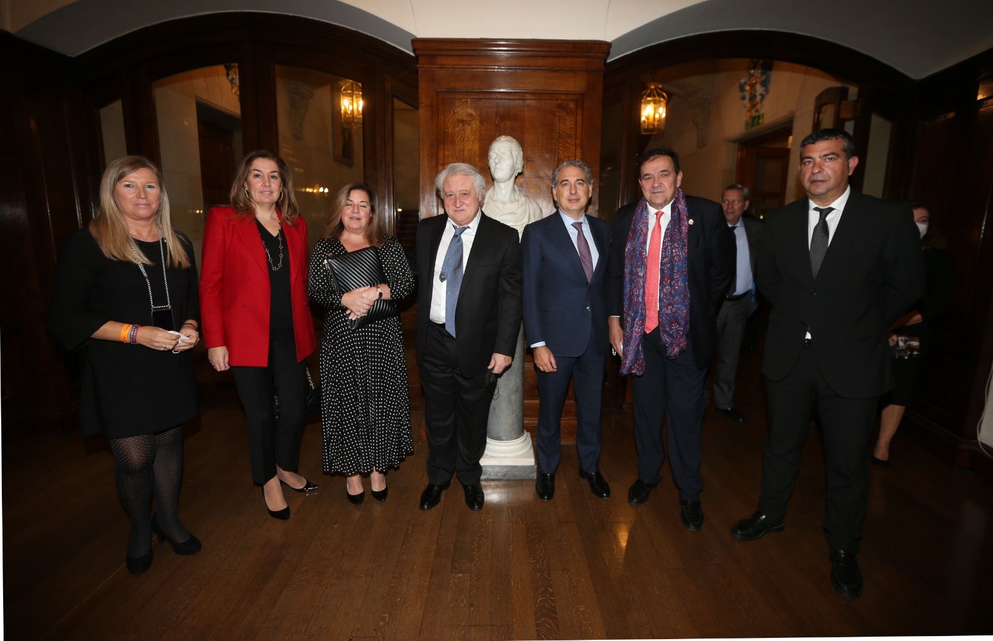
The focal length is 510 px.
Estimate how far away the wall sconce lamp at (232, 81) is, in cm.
569.1
